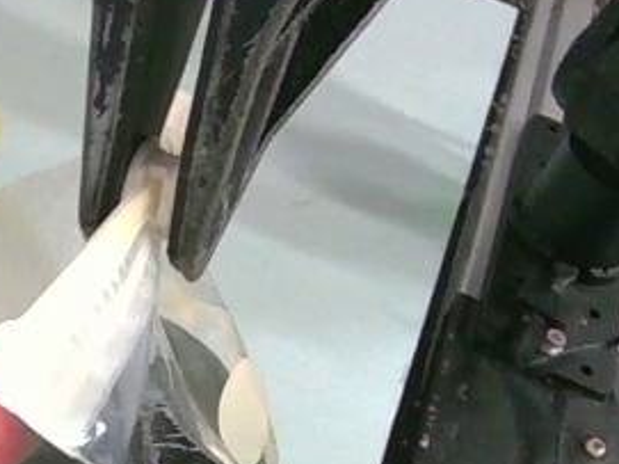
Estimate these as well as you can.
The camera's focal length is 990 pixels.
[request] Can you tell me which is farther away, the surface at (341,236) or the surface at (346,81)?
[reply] Of the surface at (341,236) and the surface at (346,81), the more remote from the camera is the surface at (346,81).
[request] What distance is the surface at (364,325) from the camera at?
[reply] The camera sees the surface at (364,325) at a depth of 49.1 cm.
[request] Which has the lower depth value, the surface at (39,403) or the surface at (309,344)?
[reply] From the camera's viewpoint, the closer of the surface at (39,403) and the surface at (309,344) is the surface at (39,403).
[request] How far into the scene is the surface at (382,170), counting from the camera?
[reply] From the lens, the surface at (382,170) is about 57.6 cm away.
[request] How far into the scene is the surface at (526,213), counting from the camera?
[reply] The picture puts the surface at (526,213) at a depth of 54.6 cm.
